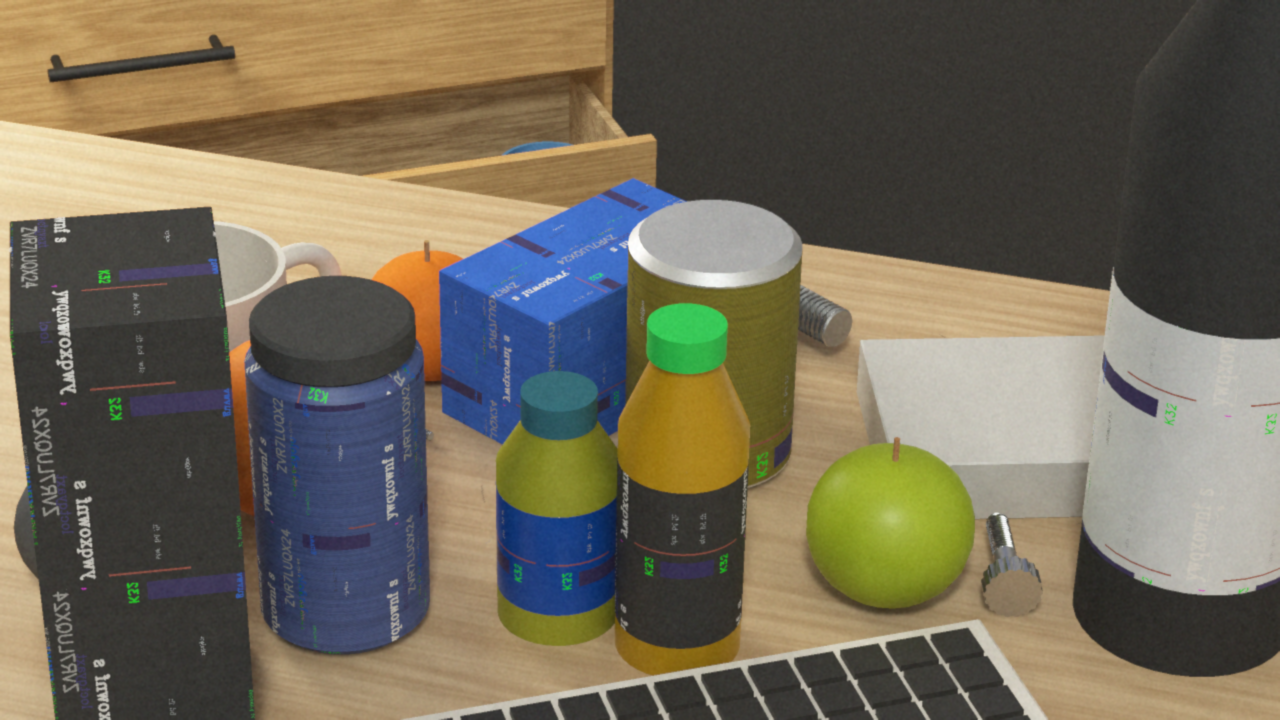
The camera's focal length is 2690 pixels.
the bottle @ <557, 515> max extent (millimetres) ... 112
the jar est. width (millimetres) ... 67
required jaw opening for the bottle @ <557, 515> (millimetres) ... 47
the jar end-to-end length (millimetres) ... 149
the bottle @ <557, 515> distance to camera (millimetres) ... 1043
